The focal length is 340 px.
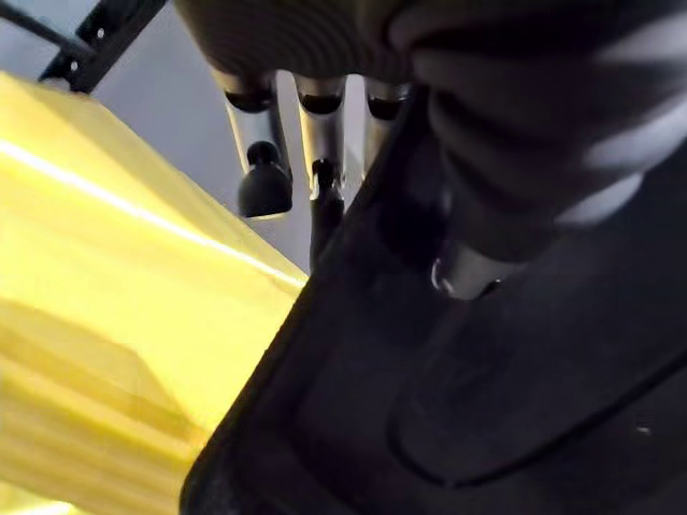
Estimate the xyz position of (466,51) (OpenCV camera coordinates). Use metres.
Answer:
(0.015, -0.026, 0.043)

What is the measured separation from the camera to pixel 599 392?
8.8 centimetres

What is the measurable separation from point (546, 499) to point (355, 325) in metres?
0.079

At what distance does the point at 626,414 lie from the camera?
0.290ft

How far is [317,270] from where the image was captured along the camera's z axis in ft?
0.277

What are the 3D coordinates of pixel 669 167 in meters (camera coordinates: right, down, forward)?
(0.089, -0.025, 0.092)

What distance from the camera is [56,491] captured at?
0.412 ft

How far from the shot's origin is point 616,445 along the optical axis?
0.091m

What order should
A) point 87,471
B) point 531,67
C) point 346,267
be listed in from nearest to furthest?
point 531,67 → point 346,267 → point 87,471

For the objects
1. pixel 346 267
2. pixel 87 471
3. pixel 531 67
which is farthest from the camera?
pixel 87 471

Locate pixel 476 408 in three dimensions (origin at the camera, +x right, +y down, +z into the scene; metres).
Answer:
(0.037, 0.042, 0.092)

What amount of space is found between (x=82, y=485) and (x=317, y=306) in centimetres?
13.5

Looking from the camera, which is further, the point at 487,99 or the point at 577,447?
the point at 577,447

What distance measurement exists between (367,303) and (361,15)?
0.194 ft

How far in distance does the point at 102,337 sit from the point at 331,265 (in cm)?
14.5

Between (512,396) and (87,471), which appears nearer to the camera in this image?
(512,396)

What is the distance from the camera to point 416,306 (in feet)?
0.273

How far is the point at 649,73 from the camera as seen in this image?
0.127ft

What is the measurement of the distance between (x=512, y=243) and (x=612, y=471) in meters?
0.084

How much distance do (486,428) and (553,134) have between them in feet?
0.267

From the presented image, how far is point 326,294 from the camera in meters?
0.084

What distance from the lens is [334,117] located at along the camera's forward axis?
0.366 feet

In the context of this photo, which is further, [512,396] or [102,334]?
[102,334]
